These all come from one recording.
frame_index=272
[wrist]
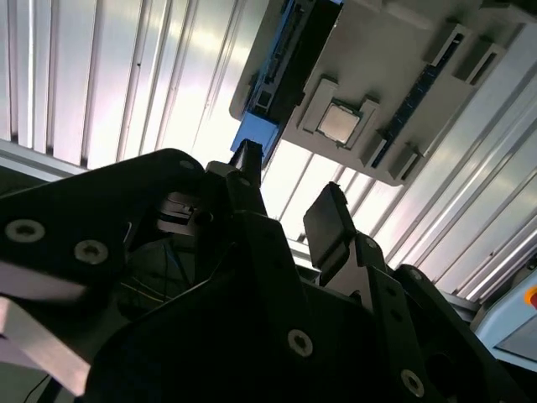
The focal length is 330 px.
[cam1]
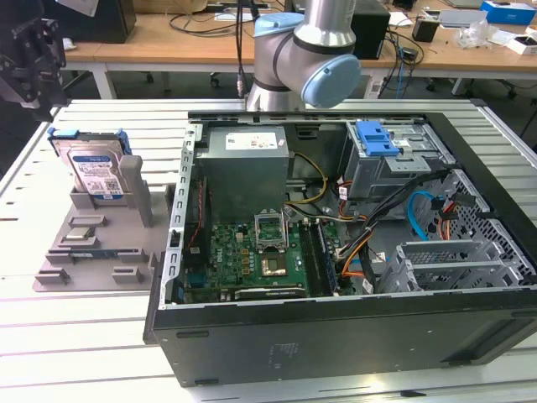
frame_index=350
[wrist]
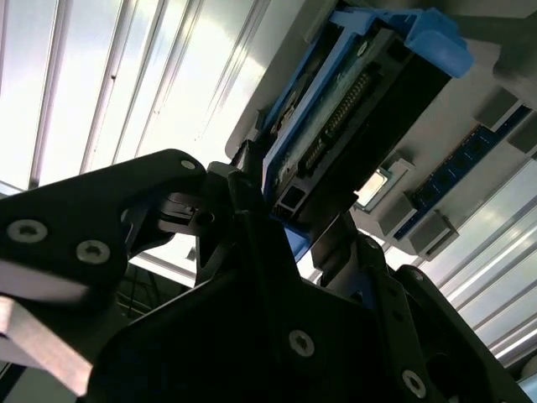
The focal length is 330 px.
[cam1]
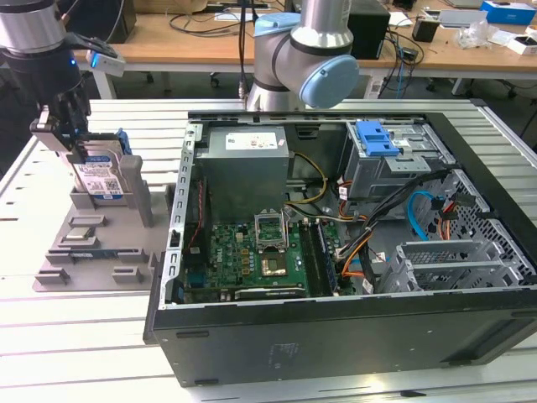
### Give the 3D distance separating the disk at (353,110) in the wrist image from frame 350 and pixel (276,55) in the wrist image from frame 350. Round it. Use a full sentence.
A string stretched from the disk at (353,110) in the wrist image from frame 350 to pixel (276,55) in the wrist image from frame 350 would measure 15cm.

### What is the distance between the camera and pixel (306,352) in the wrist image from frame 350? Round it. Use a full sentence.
The z-distance from the camera to pixel (306,352) in the wrist image from frame 350 is 6cm.

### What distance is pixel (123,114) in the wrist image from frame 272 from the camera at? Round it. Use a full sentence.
The photo places pixel (123,114) in the wrist image from frame 272 at a depth of 36cm.

